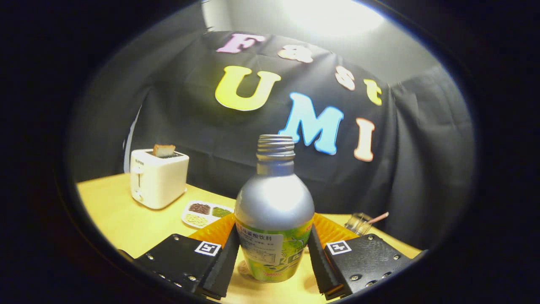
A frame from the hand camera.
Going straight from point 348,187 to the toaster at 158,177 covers 34.4 inches.
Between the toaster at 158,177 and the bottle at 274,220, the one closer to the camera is the bottle.
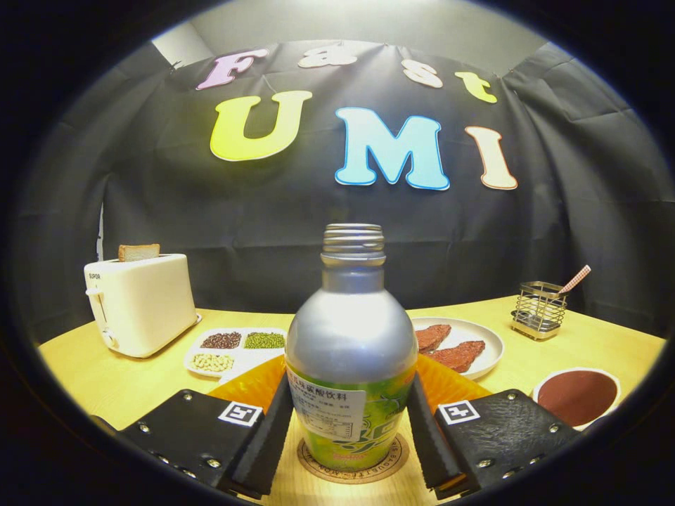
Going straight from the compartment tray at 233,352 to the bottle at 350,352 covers 10.4 inches.
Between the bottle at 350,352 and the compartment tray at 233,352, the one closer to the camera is the bottle.
